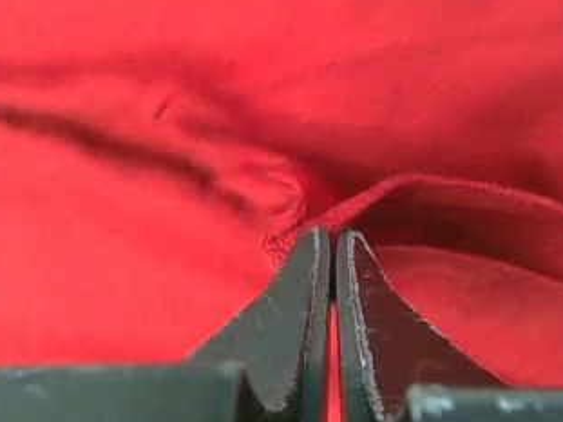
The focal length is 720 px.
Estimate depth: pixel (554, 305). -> 19.3 cm
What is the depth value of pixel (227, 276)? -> 24.0 cm
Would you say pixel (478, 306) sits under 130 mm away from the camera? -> no
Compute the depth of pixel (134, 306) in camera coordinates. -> 26.6 cm
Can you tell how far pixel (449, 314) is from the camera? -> 20.6 cm
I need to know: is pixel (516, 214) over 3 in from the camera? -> yes
